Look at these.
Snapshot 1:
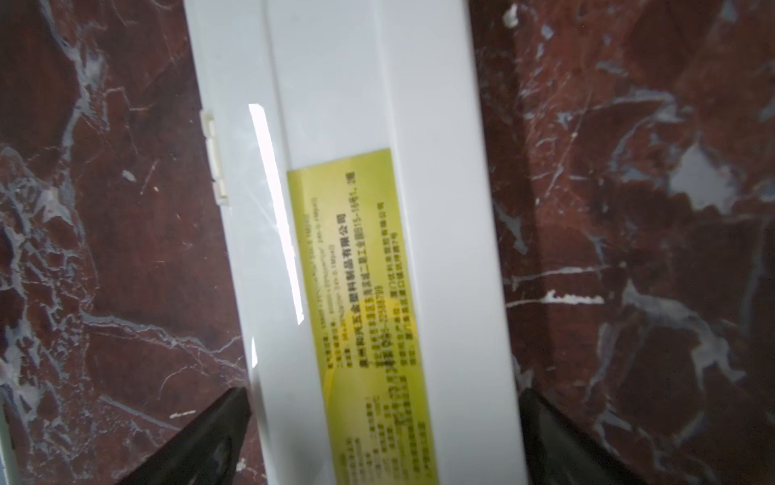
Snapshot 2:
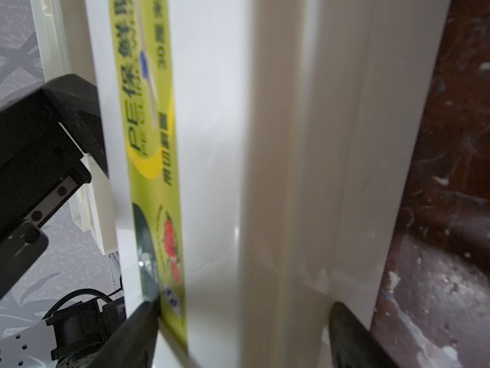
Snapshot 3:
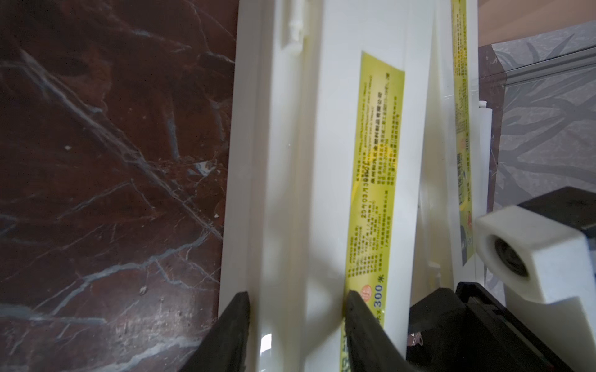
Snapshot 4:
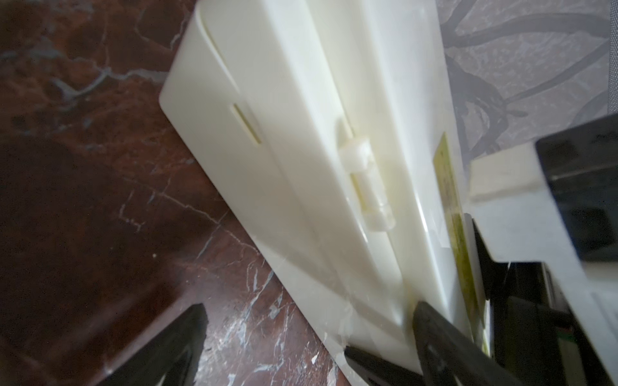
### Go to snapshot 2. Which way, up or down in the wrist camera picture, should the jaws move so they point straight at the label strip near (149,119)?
up

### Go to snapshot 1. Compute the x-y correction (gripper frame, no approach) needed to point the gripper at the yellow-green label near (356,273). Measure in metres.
0.007 to the left, then 0.048 up

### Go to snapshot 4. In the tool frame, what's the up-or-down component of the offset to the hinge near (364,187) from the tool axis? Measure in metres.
0.057 up

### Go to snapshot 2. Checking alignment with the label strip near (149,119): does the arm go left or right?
left

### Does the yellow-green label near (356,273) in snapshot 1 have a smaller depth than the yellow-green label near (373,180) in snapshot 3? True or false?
true

